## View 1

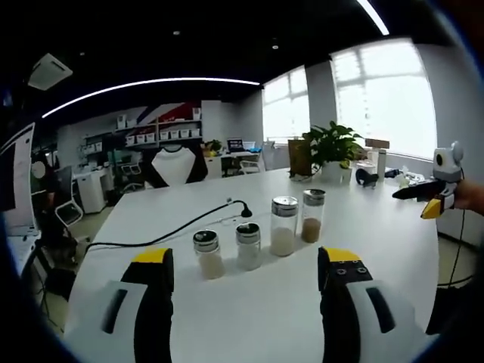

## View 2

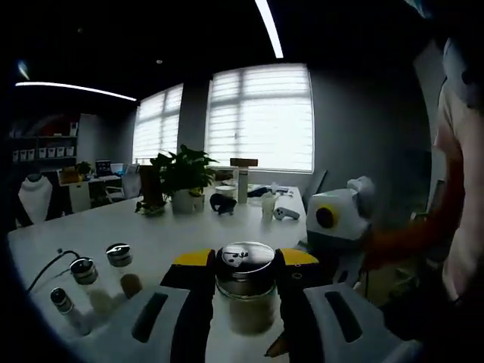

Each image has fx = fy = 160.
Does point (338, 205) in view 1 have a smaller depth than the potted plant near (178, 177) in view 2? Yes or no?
yes

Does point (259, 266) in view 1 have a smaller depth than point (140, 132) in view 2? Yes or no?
yes

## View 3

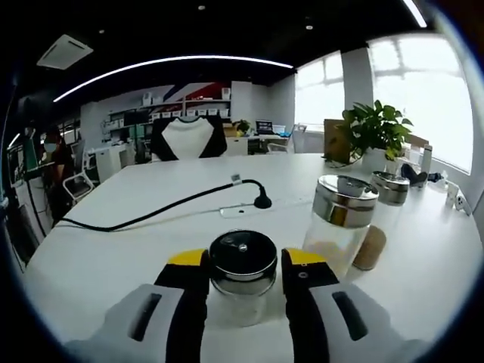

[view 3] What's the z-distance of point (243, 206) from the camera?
0.329 m

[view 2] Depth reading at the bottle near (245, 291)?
0.083 m

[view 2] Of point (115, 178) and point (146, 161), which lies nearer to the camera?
point (115, 178)

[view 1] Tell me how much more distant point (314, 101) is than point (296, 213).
2.236 m

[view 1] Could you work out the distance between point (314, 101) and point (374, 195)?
2.572 m

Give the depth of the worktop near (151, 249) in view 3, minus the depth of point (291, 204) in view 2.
-0.845 m

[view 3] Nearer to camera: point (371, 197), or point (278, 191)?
point (371, 197)

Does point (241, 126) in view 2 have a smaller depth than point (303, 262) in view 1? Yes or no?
no

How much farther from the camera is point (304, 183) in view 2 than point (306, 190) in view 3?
1.690 m

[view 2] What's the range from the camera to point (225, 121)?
2.437 m

